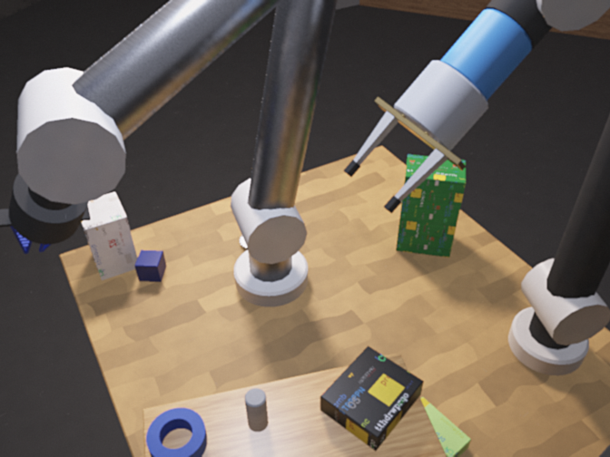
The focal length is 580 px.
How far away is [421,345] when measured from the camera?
0.895 meters

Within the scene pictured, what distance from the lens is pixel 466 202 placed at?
2291 mm

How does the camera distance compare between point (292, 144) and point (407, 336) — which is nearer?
point (292, 144)

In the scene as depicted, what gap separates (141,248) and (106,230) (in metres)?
0.123

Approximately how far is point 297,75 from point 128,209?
5.548 feet

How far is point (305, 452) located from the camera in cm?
56.7

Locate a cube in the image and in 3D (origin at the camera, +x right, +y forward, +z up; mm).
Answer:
(151, 266), at (-257, 975, -63)

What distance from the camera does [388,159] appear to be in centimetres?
127.6

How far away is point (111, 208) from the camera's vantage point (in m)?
0.967

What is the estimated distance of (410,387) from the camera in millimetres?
590

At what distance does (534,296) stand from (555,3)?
16.62 inches

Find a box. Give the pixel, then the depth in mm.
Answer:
(371,397), 582 mm

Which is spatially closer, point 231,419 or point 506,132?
point 231,419

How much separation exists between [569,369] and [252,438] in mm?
507

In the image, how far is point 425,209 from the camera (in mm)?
981

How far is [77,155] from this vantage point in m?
0.537

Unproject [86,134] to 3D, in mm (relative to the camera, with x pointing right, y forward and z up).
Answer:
(-198, 528, 85)

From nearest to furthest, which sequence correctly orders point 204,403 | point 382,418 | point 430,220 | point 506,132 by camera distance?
point 382,418
point 204,403
point 430,220
point 506,132

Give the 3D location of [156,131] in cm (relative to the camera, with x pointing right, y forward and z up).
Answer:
(-69.0, 271.2, 45.4)
